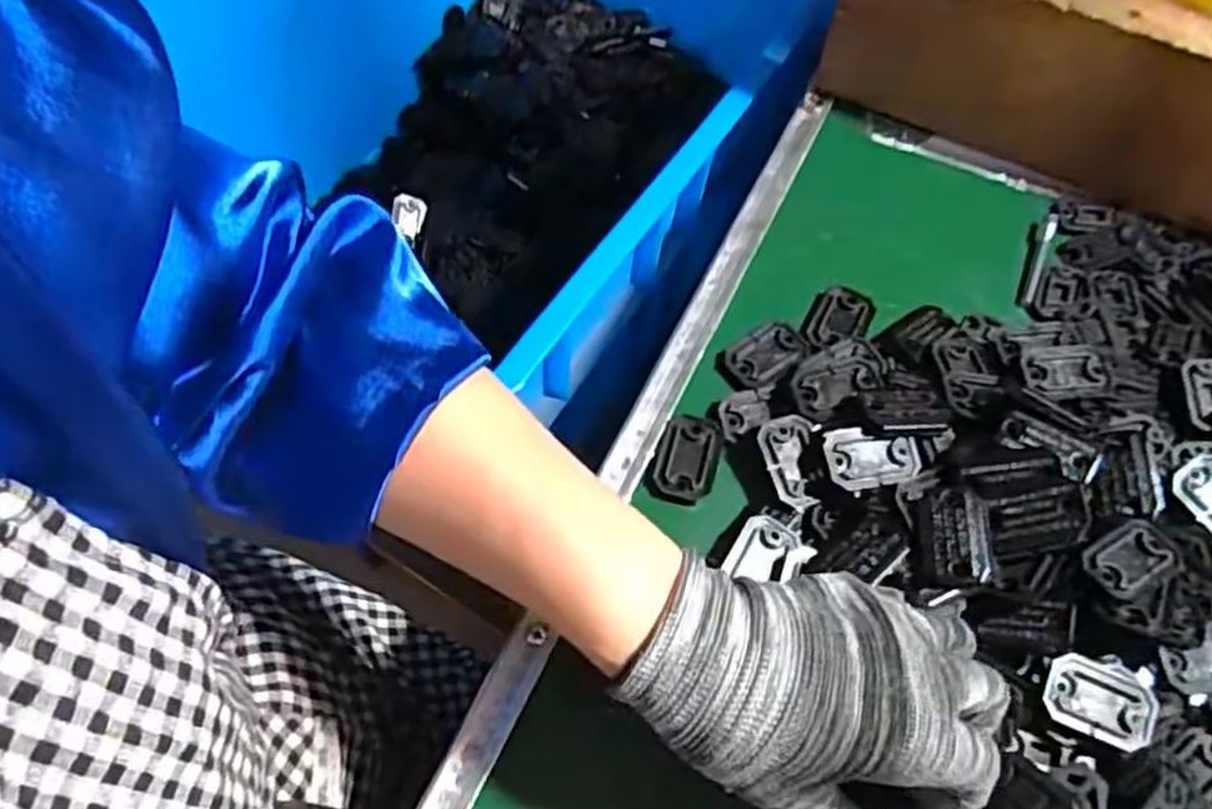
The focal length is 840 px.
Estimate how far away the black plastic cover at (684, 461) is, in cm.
38.4
